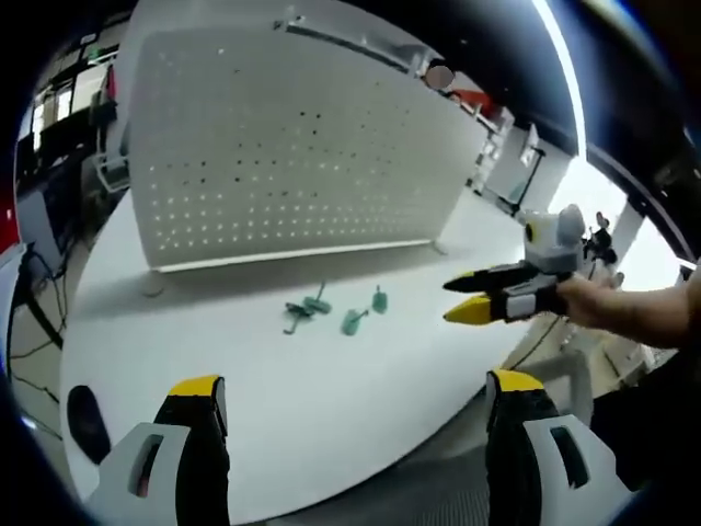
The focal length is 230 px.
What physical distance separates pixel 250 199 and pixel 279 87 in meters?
0.171

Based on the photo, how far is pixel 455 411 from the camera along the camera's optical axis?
0.269 meters

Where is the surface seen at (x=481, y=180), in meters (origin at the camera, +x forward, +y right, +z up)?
(3.904, 2.523, 1.745)

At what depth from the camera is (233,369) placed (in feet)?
0.775

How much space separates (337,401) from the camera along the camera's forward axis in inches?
9.78

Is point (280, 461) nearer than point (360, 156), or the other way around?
point (280, 461)

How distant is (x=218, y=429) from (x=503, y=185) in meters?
5.379

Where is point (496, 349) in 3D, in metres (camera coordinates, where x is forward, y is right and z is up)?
(0.390, 0.289, -0.164)

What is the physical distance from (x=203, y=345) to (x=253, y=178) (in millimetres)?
240

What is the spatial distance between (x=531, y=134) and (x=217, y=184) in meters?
2.387

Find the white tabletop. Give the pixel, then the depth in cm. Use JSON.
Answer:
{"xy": [274, 406], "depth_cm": 22.1}

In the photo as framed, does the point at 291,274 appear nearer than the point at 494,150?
Yes

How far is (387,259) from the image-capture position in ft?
1.713

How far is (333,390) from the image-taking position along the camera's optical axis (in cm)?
25.9

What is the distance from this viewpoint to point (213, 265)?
0.349 m

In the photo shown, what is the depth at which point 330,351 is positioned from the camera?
0.994 ft

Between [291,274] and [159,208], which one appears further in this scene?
[291,274]

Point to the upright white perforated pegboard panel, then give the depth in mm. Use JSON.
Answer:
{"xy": [285, 143], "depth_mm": 283}

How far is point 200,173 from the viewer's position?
0.806 ft
